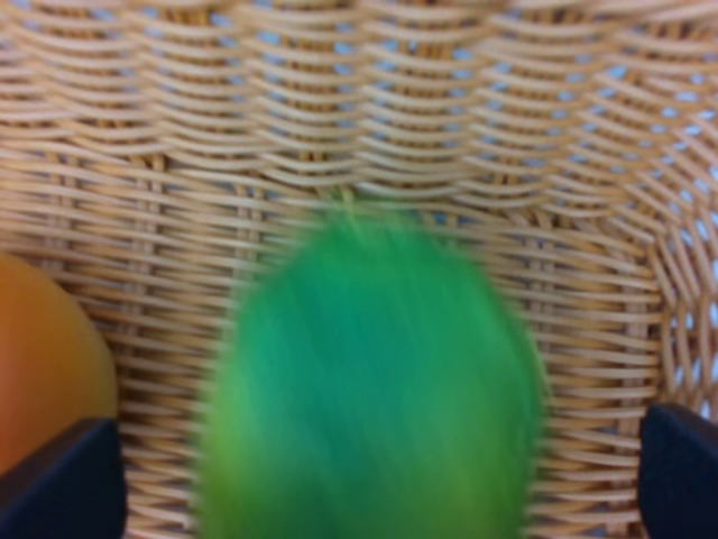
> Taking the spot at (659, 457) as the closer one, how much farther is the spot at (591, 389)? (in cm) Round it.
7 cm
